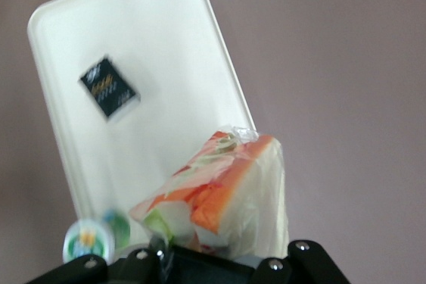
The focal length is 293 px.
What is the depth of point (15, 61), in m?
0.44
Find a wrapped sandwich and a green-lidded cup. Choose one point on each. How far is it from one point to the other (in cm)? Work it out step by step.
Wrapped sandwich: at (220, 189), depth ≈ 13.2 cm
Green-lidded cup: at (91, 240), depth ≈ 32.0 cm
Gap across the image ≈ 15.5 cm
Depth gap = 32.0 - 13.2 = 18.8 cm
Straight-line distance = √(gap across the image² + depth gap²) = √(15.5² + 18.8²) = 24.4 cm
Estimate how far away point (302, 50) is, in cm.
39.8
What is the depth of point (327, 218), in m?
0.38
